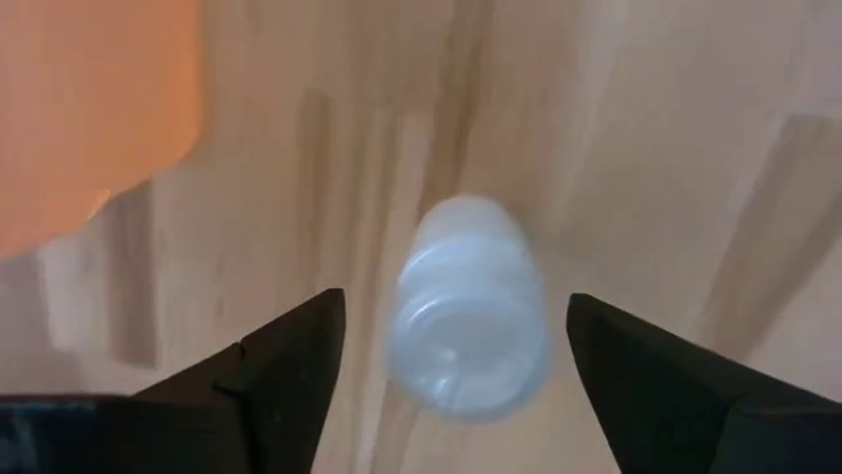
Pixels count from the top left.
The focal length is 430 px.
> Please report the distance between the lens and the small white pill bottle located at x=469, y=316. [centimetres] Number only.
8.1
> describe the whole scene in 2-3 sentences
Two black gripper fingers reach in from the bottom left and bottom right, with a pale, smooth cylindrical object between them. The surface below is light wood with darker strips, and an orange item is cut off at the upper left. The image is fairly out of focus.
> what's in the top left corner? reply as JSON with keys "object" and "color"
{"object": "flat-looking item with a rounded edge, partly out of frame", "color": "orange"}
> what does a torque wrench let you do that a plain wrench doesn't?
It lets you tighten a fastener to a specific set torque.
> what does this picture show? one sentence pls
A blurry close-up, looking down past two dark gripper fingers, of a whitish rounded cylinder on a wood-grain surface, with part of something orange in a corner.
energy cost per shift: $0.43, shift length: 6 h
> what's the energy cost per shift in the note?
$0.43 per shift
